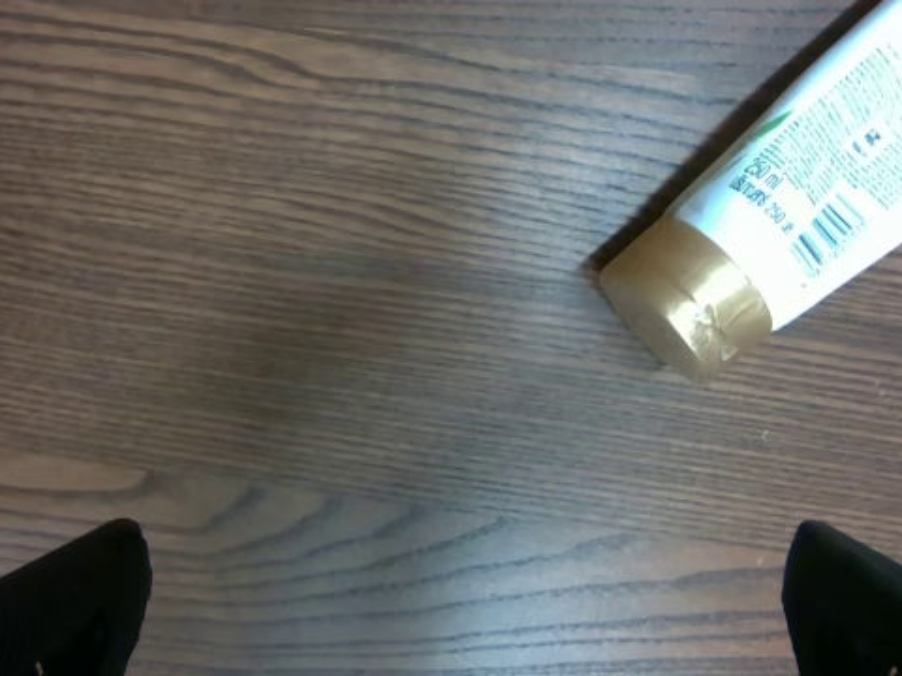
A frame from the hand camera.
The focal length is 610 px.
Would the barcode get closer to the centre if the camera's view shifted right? yes
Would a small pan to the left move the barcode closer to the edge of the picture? yes
